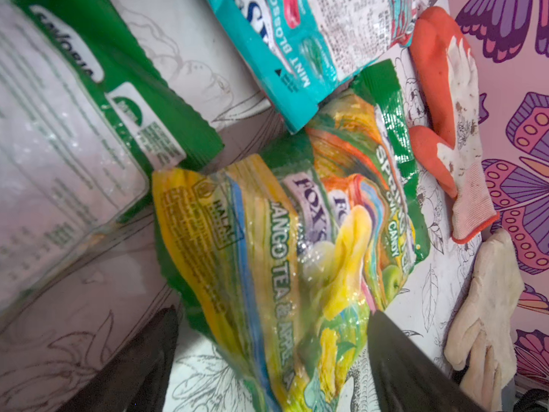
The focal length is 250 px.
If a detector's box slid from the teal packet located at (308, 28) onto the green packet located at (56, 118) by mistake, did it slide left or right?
left
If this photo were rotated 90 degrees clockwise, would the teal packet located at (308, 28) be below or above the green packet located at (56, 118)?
below
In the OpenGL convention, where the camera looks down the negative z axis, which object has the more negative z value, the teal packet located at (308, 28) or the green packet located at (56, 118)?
the teal packet
